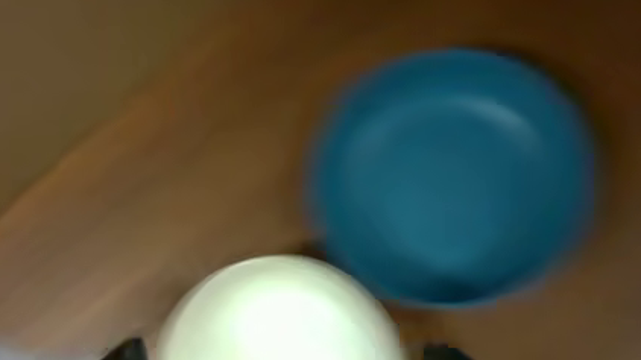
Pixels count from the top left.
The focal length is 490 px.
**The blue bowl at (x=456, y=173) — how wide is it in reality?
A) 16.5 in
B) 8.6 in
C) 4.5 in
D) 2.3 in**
B) 8.6 in

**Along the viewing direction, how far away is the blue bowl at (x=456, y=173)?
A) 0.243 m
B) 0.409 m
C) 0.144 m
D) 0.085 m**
B) 0.409 m

